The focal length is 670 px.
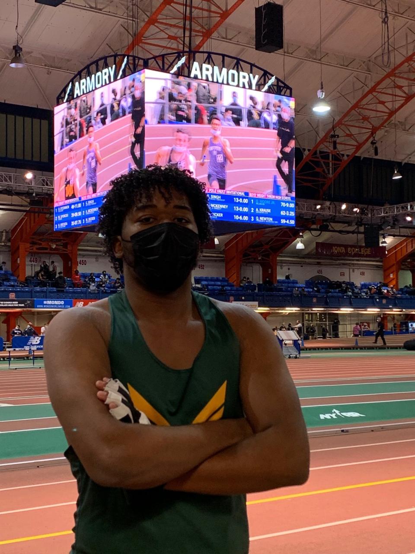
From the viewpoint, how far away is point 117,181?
2006 mm

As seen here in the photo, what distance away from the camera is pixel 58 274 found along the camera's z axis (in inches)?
1435

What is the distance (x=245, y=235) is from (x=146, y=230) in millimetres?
39343

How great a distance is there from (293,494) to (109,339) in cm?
477

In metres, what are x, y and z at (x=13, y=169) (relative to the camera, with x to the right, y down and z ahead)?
(-9.40, -5.19, 32.56)

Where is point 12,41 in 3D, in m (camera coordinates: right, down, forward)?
(-7.56, -9.12, 26.06)

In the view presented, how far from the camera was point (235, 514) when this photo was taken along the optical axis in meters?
1.71

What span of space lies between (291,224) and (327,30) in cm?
1286

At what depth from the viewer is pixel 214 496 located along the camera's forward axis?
1.68 metres

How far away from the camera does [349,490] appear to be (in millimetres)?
6109

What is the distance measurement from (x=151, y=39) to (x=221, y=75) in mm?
7698

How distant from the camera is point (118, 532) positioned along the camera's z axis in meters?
1.60

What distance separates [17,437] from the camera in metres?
8.31

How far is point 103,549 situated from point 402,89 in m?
32.5

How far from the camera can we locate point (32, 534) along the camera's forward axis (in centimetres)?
487

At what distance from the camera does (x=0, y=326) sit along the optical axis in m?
34.0

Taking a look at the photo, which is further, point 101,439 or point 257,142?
point 257,142

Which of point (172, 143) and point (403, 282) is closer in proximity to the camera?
point (172, 143)

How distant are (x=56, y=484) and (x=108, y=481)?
205 inches

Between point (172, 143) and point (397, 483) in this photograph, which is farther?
point (172, 143)

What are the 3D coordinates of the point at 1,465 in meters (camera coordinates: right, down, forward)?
(-2.20, 2.00, 7.15)

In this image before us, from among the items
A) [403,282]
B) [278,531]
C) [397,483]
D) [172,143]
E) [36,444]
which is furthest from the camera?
[403,282]

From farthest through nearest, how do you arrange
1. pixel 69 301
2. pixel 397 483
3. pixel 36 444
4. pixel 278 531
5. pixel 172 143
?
pixel 69 301 > pixel 172 143 > pixel 36 444 > pixel 397 483 > pixel 278 531
